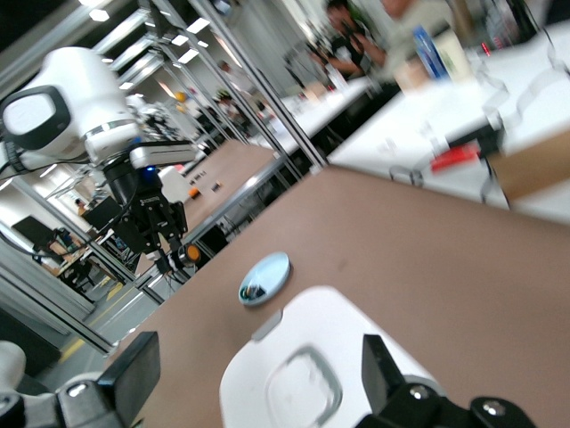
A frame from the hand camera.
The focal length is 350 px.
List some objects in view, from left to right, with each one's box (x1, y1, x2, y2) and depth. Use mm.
light blue plate: [238, 252, 290, 306], 986 mm
cardboard box: [394, 58, 430, 94], 1387 mm
cardboard box: [488, 129, 570, 202], 607 mm

